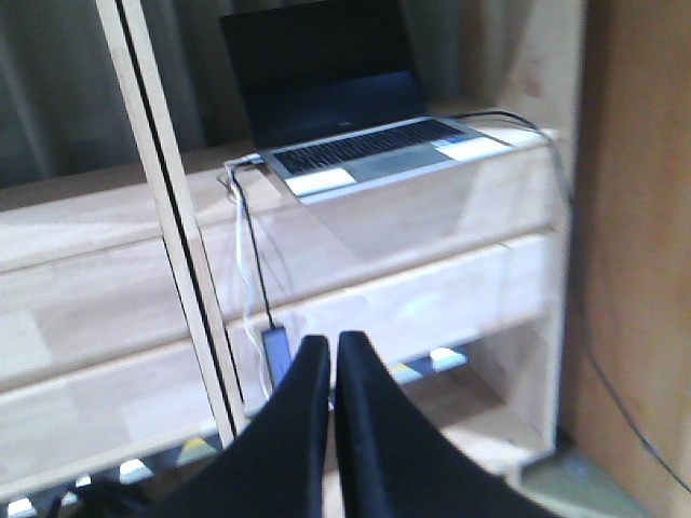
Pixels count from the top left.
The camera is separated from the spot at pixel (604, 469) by 117.6 centimetres.
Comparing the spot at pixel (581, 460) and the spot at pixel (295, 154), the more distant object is the spot at pixel (581, 460).
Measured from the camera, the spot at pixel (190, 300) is 70.6 centimetres away.
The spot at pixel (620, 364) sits 103.7 centimetres from the camera.
